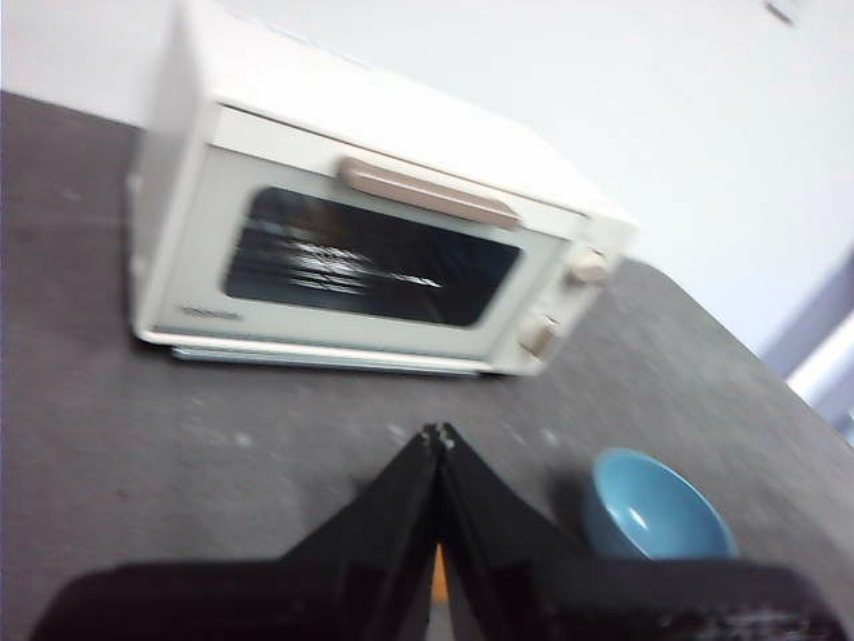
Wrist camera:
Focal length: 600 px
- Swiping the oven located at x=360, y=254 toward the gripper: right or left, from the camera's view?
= right
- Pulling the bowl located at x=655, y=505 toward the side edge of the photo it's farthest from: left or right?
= left
